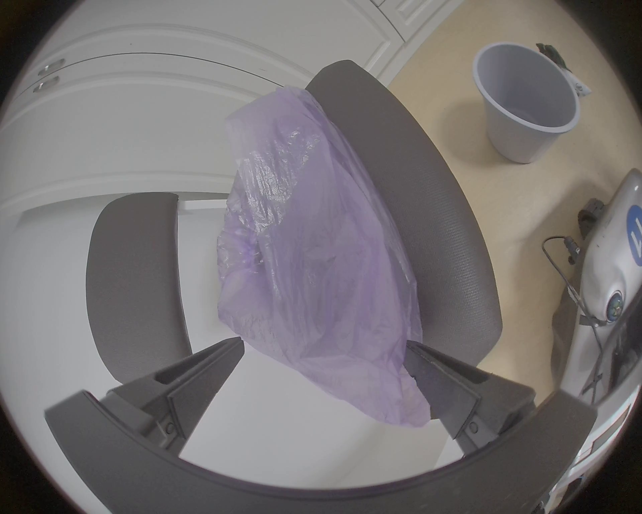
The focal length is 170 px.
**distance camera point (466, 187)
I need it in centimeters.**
37.7 centimeters

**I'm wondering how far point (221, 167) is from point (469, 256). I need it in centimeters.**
63.8 centimeters

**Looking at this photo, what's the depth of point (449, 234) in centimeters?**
10.4 centimeters

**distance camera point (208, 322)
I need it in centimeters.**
48.3 centimeters

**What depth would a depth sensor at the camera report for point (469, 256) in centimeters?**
9.6 centimeters

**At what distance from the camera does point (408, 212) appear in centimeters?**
12.1 centimeters

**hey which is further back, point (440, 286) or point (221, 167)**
point (221, 167)

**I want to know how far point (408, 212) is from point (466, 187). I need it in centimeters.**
46.1 centimeters

